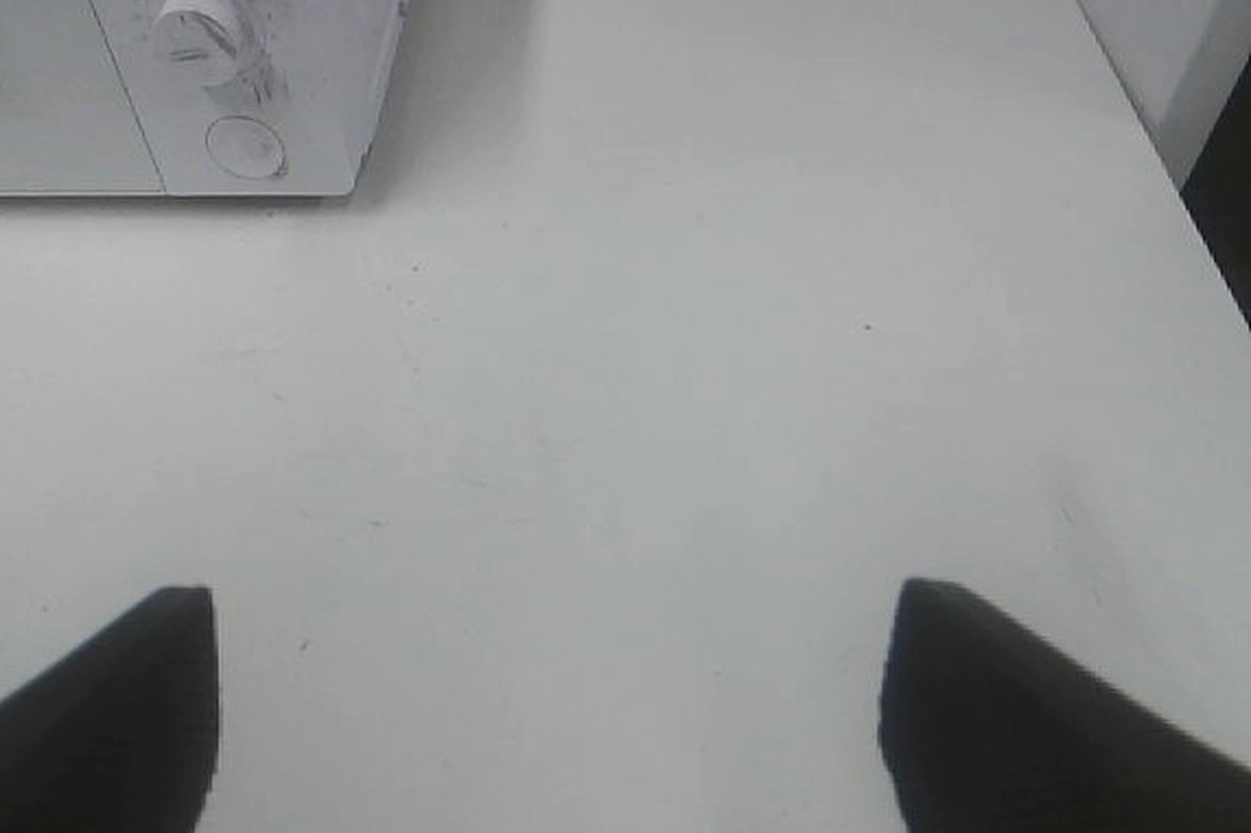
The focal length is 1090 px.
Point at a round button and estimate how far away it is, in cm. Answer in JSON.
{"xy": [248, 147], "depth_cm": 51.0}
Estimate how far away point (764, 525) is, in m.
0.415
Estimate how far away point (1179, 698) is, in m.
0.366
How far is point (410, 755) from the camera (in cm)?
36.2
